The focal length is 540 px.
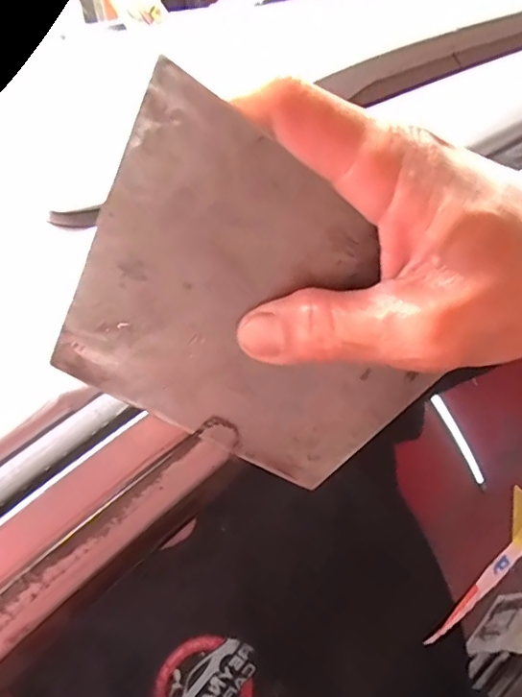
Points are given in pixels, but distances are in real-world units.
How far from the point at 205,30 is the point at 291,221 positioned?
1.388 meters

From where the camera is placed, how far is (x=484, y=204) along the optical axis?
146mm

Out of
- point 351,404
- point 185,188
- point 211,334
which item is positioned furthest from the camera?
point 351,404

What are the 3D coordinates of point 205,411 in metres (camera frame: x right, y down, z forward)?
(-0.020, 0.023, 0.193)

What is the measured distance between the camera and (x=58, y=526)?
17.3cm

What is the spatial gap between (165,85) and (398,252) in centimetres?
7.9

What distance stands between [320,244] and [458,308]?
48mm

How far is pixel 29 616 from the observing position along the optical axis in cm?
16.7

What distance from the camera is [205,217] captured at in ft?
0.522

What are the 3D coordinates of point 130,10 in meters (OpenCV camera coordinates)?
(-0.306, -0.791, 1.256)

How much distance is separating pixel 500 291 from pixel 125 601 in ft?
1.264

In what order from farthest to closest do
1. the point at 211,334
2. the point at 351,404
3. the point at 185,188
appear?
the point at 351,404, the point at 211,334, the point at 185,188

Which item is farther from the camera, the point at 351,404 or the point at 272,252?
the point at 351,404

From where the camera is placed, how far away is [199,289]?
0.172 meters

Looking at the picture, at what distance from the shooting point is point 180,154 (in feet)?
0.485

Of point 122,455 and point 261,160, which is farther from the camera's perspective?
point 122,455

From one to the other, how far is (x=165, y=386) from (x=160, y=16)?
1341 mm

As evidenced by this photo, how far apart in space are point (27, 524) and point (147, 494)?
39 mm

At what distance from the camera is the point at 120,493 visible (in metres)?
0.183

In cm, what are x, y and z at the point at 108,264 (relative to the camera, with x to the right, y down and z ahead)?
(-4.6, -2.5, 16.2)

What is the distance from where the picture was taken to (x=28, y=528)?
17.1cm

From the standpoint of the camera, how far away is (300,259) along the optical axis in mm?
172

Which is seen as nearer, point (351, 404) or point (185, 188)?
point (185, 188)
